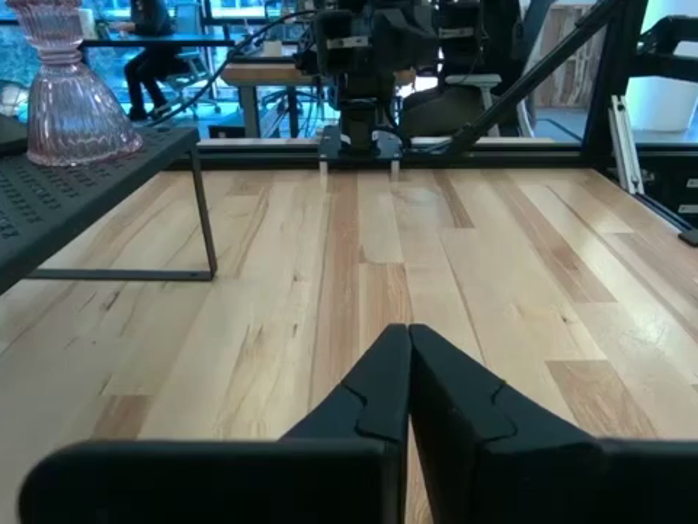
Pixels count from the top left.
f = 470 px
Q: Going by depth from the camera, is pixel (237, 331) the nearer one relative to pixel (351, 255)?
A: yes
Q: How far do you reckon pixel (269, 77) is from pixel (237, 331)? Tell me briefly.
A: The estimated distance from pixel (237, 331) to pixel (269, 77) is 68.9 in.
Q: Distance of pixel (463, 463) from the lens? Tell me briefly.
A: The z-distance from the camera to pixel (463, 463) is 2.5 in.
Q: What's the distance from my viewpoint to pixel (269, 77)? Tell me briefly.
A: The camera is separated from pixel (269, 77) by 75.6 in.
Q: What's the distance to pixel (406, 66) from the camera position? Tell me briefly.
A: From the viewpoint of this photo, pixel (406, 66) is 19.9 in away.
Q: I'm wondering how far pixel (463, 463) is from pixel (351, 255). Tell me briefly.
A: In the real scene, pixel (351, 255) and pixel (463, 463) are separated by 16.9 in, point to point.
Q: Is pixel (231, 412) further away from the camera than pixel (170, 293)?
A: no
